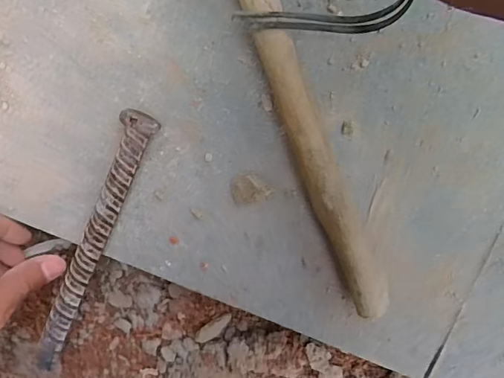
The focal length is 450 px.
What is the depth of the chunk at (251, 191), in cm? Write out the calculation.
Edges: (230, 189), (273, 189)
Actual size ~ 3.1 cm
Size in the image = 273 - 230 = 43 px
Depth = focal length * actual size / size in the image = 450 * 3.1 / 43 = 32.4 cm
